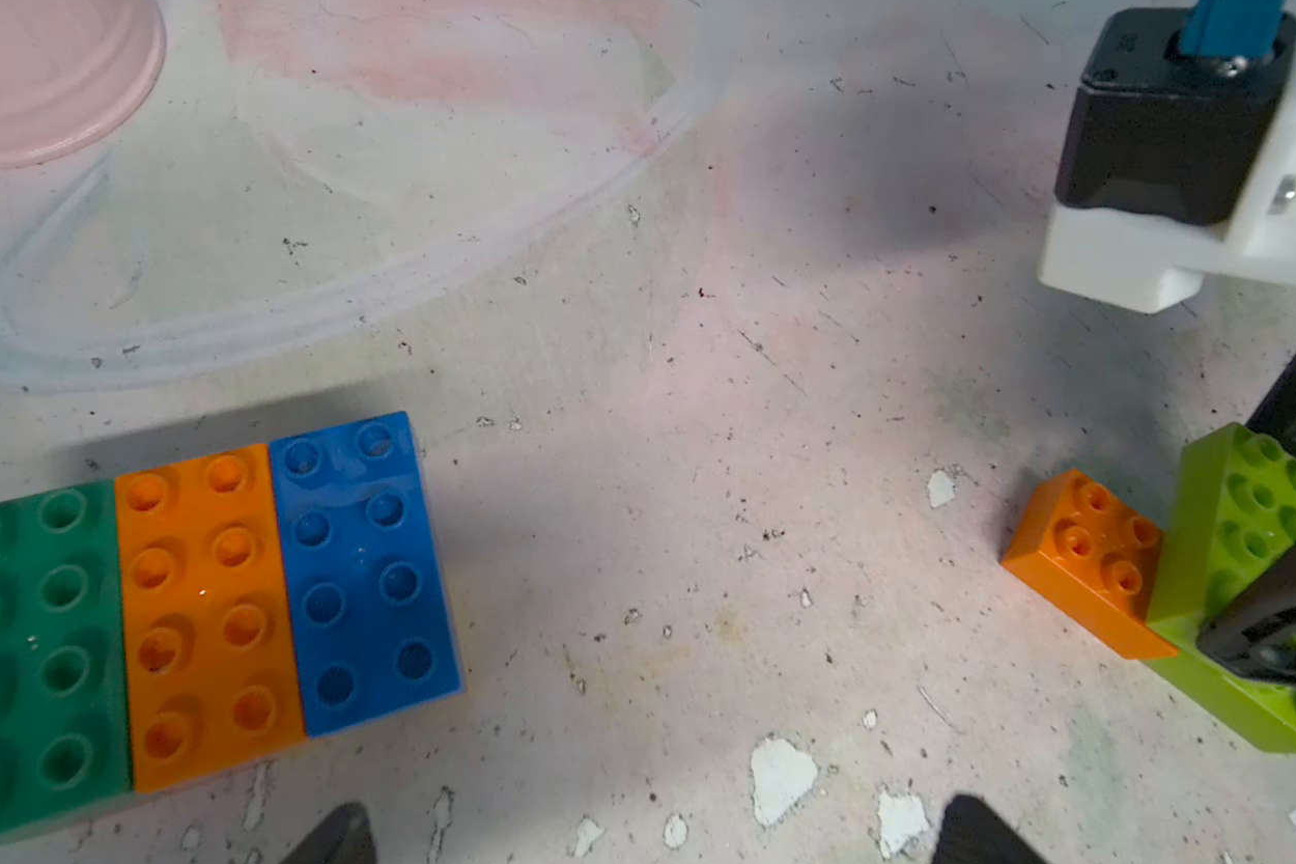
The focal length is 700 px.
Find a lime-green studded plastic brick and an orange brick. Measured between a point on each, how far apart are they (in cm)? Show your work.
Lime-green studded plastic brick: at (32, 703), depth ~ 13.9 cm
Orange brick: at (213, 677), depth ~ 14.6 cm
Difference across the image ~ 3.2 cm
Depth difference = 14.6 - 13.9 = 0.7 cm
Straight-line distance = sqrt(difference across the image**2 + depth difference**2) = sqrt(3.2**2 + 0.7**2) = 3.3 cm
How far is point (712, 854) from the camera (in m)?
0.184
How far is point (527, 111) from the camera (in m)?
0.257
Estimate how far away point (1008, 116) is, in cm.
29.4
